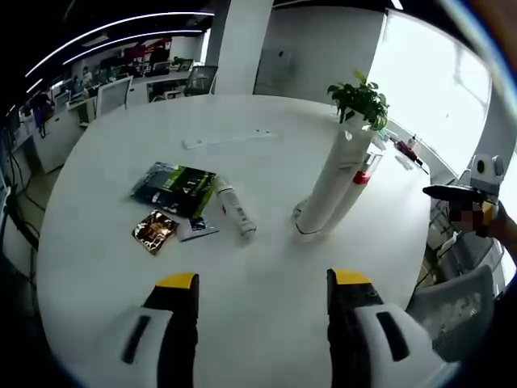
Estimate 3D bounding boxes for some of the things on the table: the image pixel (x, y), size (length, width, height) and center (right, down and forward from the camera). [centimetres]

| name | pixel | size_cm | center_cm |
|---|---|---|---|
| white tube | [227, 196] | [12.6, 2.6, 2.7] | [-4.6, 1.9, 26.8] |

